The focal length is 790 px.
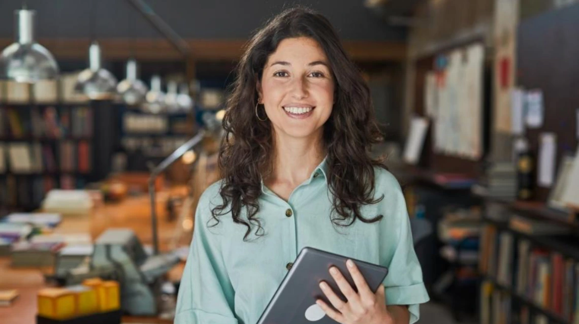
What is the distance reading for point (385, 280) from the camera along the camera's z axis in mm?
1820

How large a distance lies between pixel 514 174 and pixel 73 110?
6909 millimetres

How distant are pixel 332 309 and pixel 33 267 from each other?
2.63 metres

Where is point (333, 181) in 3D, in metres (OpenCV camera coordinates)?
(0.10, 0.05, 1.84)

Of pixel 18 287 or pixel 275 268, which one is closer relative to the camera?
pixel 275 268

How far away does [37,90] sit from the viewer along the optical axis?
1043 cm

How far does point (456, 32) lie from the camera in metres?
7.84

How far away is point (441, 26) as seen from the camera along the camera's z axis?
840 cm

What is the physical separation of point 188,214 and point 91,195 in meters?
2.20

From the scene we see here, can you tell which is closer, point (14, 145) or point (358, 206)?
point (358, 206)

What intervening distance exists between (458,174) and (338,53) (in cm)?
586

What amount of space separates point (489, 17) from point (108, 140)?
5.90m

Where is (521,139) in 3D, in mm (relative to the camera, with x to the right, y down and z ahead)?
(1574, -153, 5375)

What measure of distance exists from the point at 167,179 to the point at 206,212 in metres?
7.33

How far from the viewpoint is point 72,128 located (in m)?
10.7

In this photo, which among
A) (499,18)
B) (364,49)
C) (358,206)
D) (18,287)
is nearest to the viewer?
(358,206)

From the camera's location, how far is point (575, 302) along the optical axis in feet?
13.3

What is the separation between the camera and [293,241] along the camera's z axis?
181 cm

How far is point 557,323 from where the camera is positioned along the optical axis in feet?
13.9

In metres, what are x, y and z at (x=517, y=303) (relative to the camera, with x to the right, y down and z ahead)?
(1.44, 0.90, 5.00)

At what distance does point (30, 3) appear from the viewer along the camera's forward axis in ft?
33.6

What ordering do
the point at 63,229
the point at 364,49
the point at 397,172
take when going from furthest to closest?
the point at 364,49, the point at 397,172, the point at 63,229

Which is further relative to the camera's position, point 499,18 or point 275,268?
point 499,18
